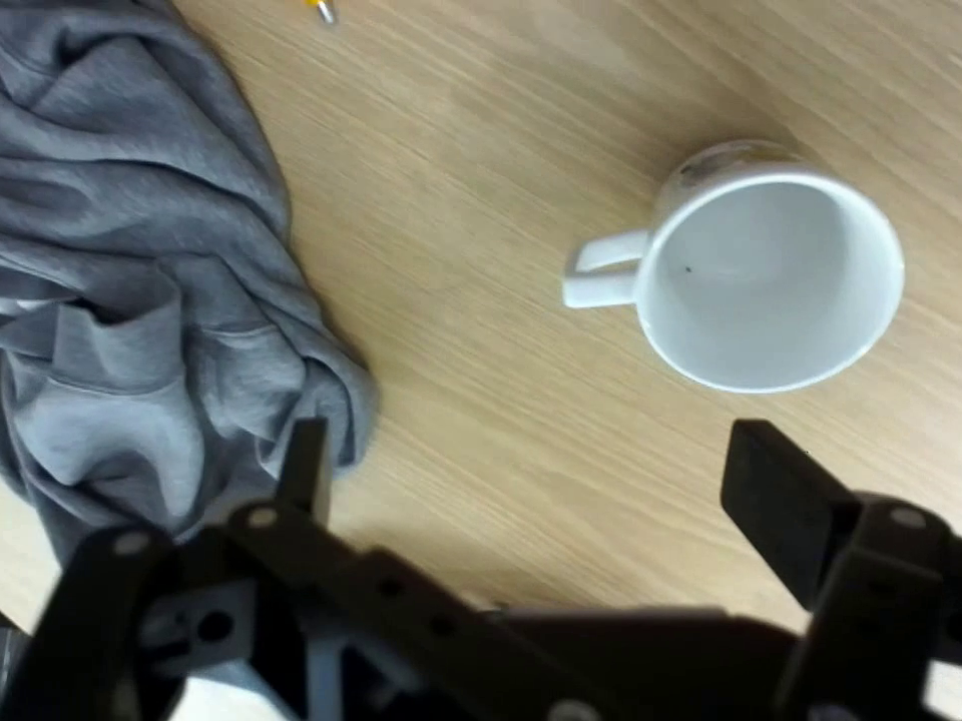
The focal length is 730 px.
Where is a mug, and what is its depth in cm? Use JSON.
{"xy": [762, 283], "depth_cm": 37.8}
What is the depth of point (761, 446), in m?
0.143
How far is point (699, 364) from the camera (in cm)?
31.8
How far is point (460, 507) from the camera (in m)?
0.507
